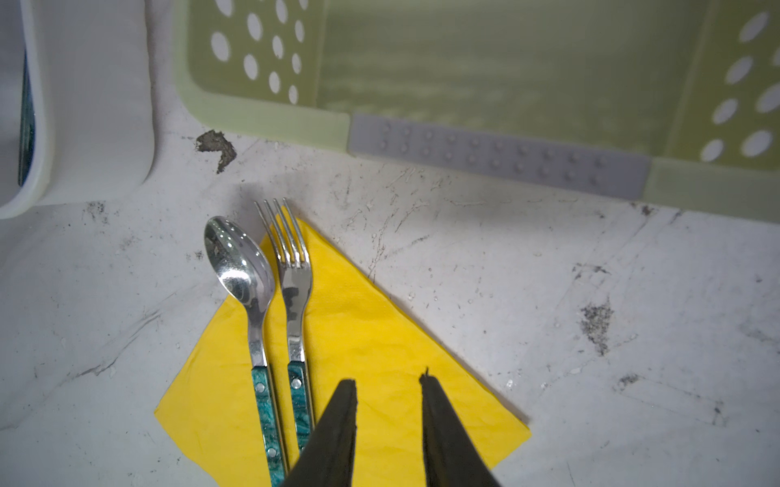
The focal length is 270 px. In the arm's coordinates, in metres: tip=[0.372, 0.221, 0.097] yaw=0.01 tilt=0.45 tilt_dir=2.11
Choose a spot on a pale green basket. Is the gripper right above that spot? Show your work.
Pale green basket: pixel (545, 92)
Where the gripper would land: (411, 311)
Gap right in the picture ≈ 0.069 m
Gap up in the picture ≈ 0.115 m
Picture right, in the arm's axes = (cos(yaw), sin(yaw)) = (cos(0.01), sin(0.01)) = (1.000, 0.010)
Picture up, in the arm's axes = (-sin(yaw), cos(yaw)) = (-0.010, 1.000)
Move = gap right × picture right + gap up × picture up = 0.069 × (1.000, 0.010) + 0.115 × (-0.010, 1.000) = (0.068, 0.116) m
New position = tip + move = (0.372, 0.221) + (0.068, 0.116) = (0.440, 0.337) m
Length of the move = √(0.068² + 0.116²) = 0.134 m
Lined up (within 0.02 m)? 0.134 ≥ 0.02, so no
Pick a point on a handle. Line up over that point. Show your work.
Handle: pixel (261, 372)
Where the gripper would land: (411, 311)
Gap right in the picture ≈ -0.099 m
Gap up in the picture ≈ -0.043 m
Picture right, in the arm's axes = (cos(yaw), sin(yaw)) = (cos(0.01), sin(0.01)) = (1.000, 0.010)
Picture up, in the arm's axes = (-sin(yaw), cos(yaw)) = (-0.010, 1.000)
Move = gap right × picture right + gap up × picture up = -0.099 × (1.000, 0.010) + (-0.043) × (-0.010, 1.000) = (-0.099, -0.044) m
New position = tip + move = (0.372, 0.221) + (-0.099, -0.044) = (0.273, 0.177) m
Length of the move = √((-0.099)² + (-0.044)²) = 0.108 m
Lined up already (within 0.02 m)? 0.108 ≥ 0.02, so no
